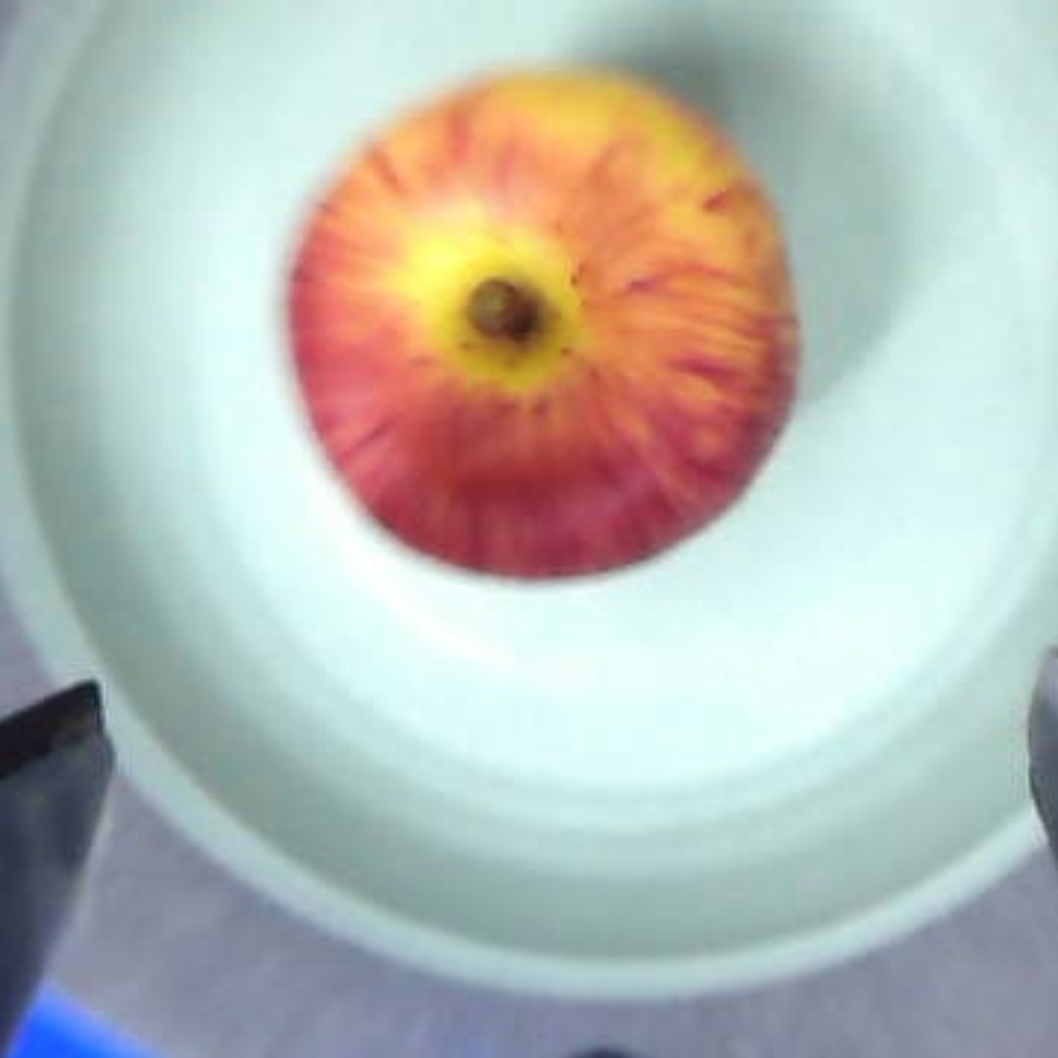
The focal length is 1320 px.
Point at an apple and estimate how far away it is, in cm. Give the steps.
Location: (545, 310)
Opposite edges: (493, 76), (592, 572)
Span in the image = sqrt((592 - 493)^2 + (572 - 76)^2) = 506 px
Real span ≈ 6.7 cm
Distance from the camera = focal length * real span / span in the image = 1320 * 6.7 / 506 = 17.5 cm
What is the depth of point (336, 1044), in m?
0.264
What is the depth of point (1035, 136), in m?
0.213
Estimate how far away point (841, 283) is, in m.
0.226
